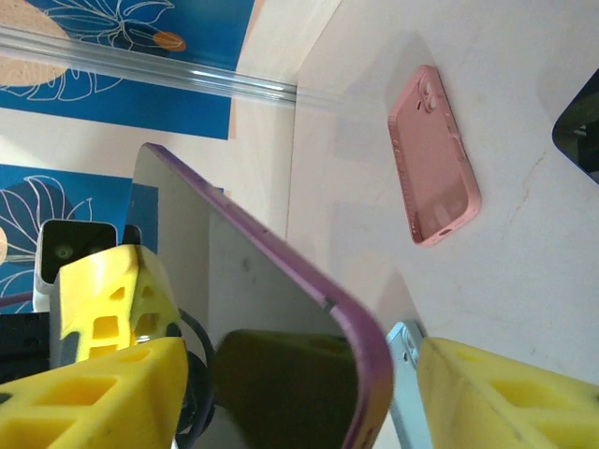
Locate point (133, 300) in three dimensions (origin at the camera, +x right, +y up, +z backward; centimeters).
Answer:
(-6.8, -3.2, -15.1)

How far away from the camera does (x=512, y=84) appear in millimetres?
238

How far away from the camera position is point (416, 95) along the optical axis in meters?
0.34

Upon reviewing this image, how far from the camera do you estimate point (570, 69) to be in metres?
0.20

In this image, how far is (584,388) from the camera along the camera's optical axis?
67mm

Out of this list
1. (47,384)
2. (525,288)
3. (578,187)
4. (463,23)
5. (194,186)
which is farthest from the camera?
(463,23)

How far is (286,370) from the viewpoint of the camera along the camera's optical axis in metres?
0.07

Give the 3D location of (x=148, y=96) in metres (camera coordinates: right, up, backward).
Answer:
(-0.315, 0.270, -0.772)

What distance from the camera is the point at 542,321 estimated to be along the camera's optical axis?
0.668 ft

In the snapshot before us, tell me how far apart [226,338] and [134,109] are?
0.79 metres

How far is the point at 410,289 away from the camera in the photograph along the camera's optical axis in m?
0.33

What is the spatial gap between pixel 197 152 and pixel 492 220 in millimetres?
664

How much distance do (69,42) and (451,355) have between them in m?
0.88

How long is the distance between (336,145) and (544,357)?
1.287 ft

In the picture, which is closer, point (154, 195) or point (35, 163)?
point (154, 195)

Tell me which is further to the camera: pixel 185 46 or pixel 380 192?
pixel 185 46

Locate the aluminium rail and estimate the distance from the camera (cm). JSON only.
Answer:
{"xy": [141, 58], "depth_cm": 74.5}

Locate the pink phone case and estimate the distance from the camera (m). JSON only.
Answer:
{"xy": [434, 158], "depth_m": 0.307}

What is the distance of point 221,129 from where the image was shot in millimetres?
809
